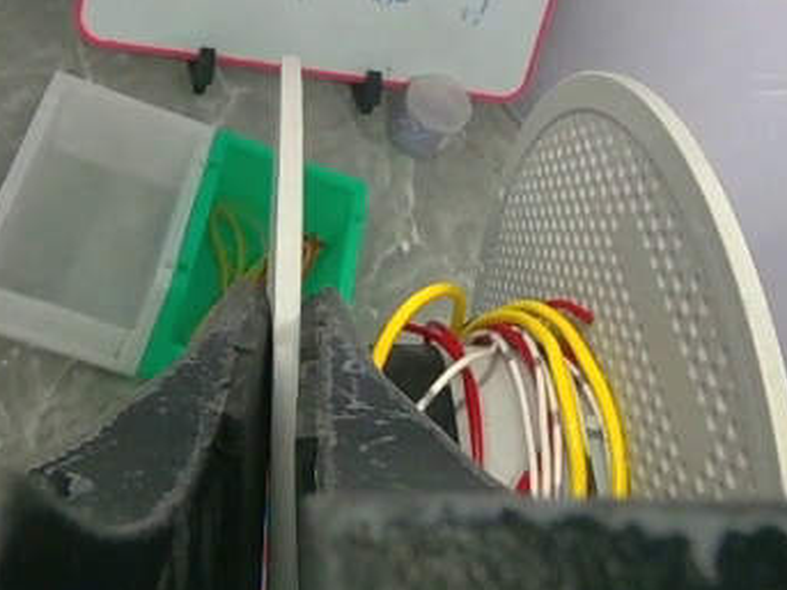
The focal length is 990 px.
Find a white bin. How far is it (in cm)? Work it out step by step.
Location: (83, 228)
Endpoints: (45, 347), (127, 99)
Apparent size = sqrt((127 - 45)**2 + (347 - 99)**2) = 261 px
Physical size ~ 18.7 cm
Distance = focal length * physical size / apparent size = 990 * 18.7 / 261 = 70.9 cm
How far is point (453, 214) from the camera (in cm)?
87.4
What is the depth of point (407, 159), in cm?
88.9
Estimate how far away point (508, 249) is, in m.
0.23
